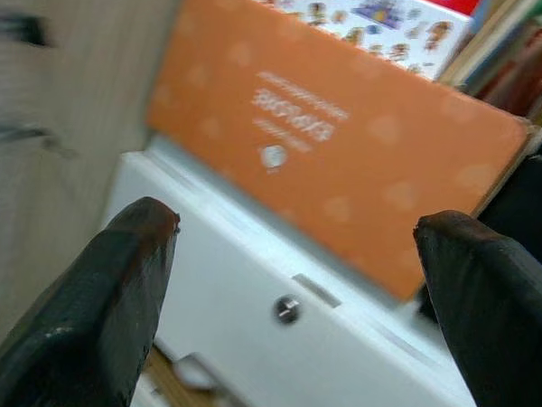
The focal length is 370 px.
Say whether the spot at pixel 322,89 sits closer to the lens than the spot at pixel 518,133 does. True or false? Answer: false
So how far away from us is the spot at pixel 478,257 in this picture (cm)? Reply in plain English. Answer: Approximately 7.3 centimeters.
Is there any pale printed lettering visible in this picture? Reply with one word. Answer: Yes
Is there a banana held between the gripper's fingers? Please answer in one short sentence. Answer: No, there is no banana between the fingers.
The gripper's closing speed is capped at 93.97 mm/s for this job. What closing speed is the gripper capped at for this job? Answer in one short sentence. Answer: The gripper's closing speed is capped at 93.97 mm/s.
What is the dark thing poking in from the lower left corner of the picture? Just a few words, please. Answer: a black gripper finger
